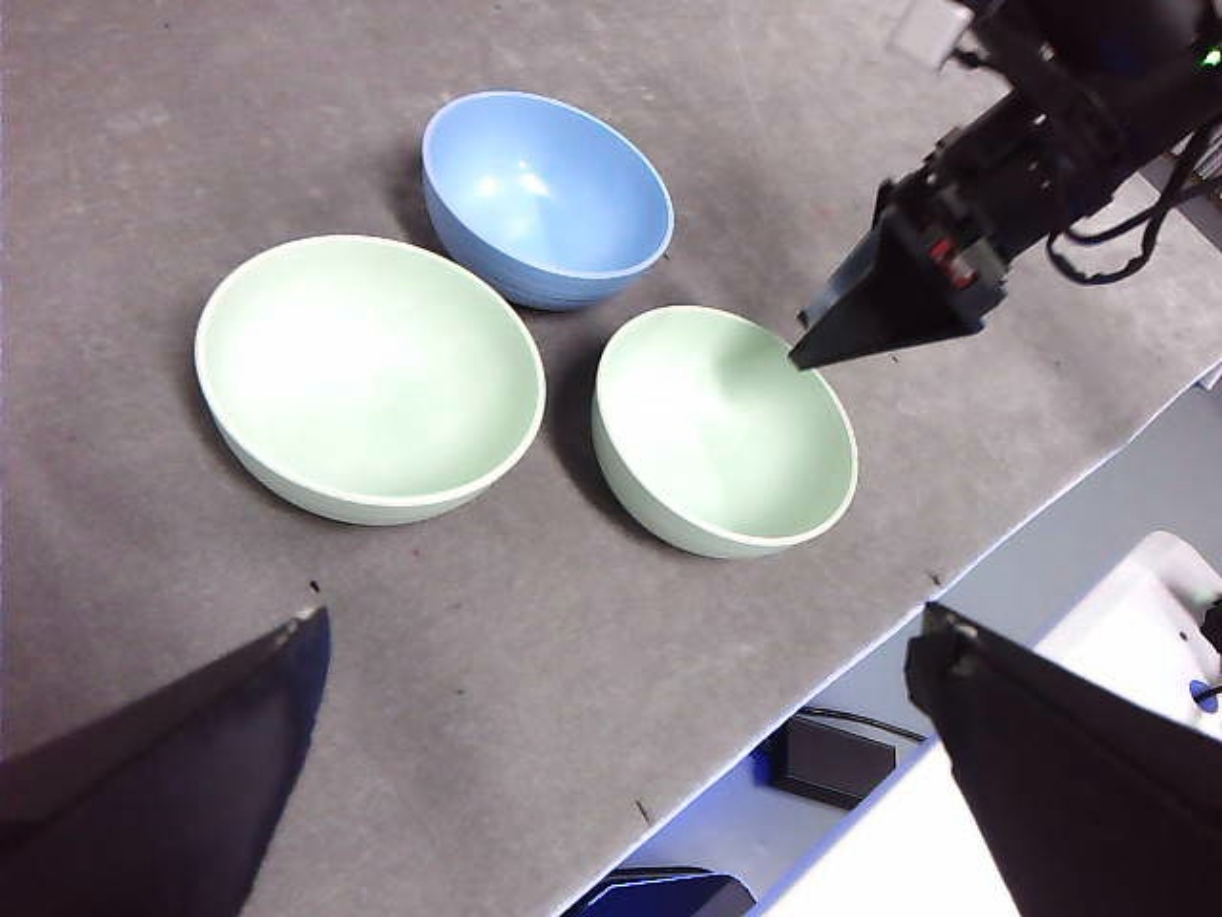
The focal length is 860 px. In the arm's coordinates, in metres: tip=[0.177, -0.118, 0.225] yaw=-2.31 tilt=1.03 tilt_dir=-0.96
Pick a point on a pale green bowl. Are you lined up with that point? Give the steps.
Pale green bowl: at (722, 444)
Going straight down, the gripper lands at: (412, 897)
Offset right in the picture ≈ 0.137 m
Offset up in the picture ≈ 0.232 m
Picture right, in the arm's axes = (cos(yaw), sin(yaw)) = (cos(-2.31), sin(-2.31)) = (-0.674, -0.739)
Picture up, in the arm's axes = (-sin(yaw), cos(yaw)) = (0.739, -0.674)
Move = offset right × picture right + offset up × picture up = 0.137 × (-0.674, -0.739) + 0.232 × (0.739, -0.674) = (0.079, -0.258) m
Target = tip + move = (0.177, -0.118) + (0.079, -0.258) = (0.256, -0.376) m
Length of the move = √(0.079² + (-0.258)²) = 0.270 m
Lined up (within 0.02 m)? 0.270 ≥ 0.02, so no
